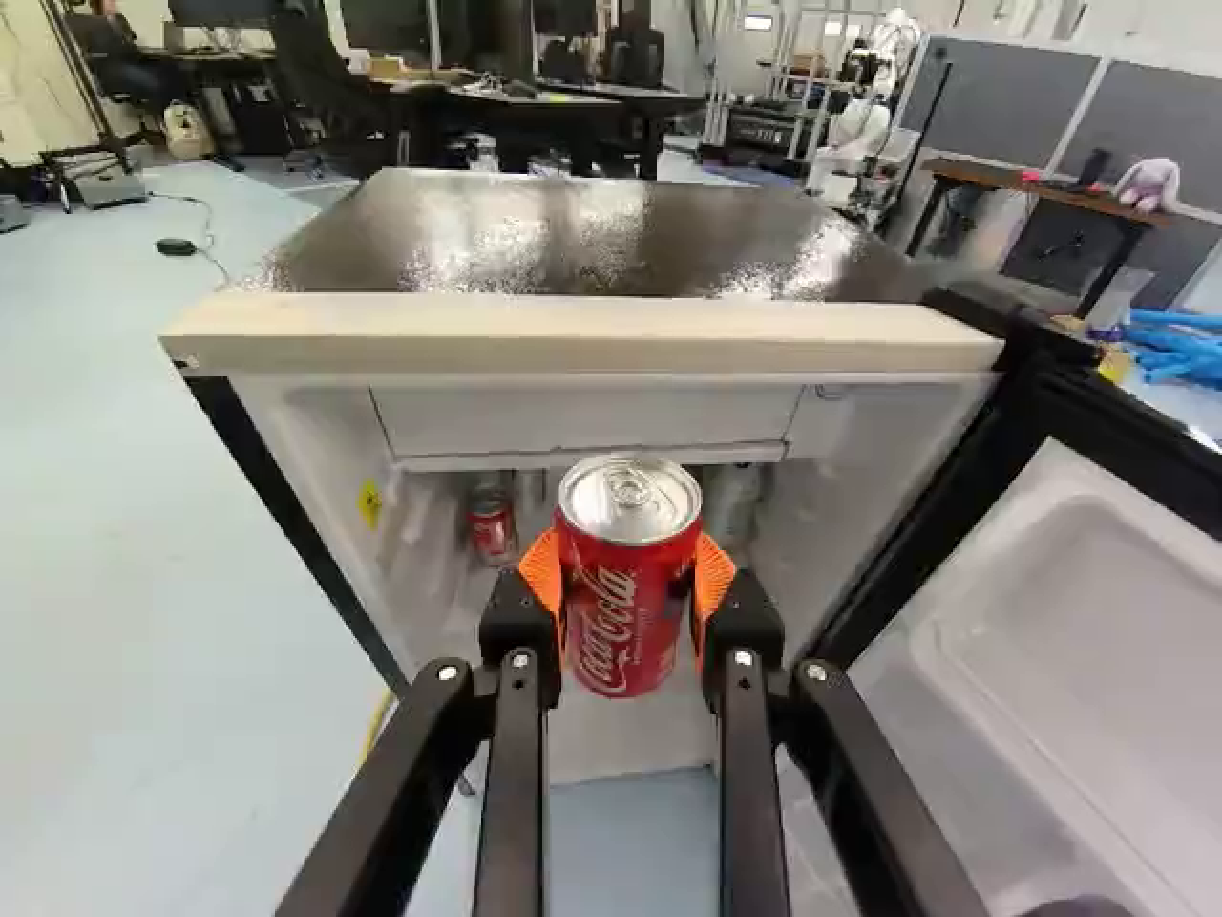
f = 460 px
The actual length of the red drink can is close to 8.2cm.
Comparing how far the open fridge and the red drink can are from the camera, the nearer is the red drink can.
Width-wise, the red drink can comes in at 3.4cm.
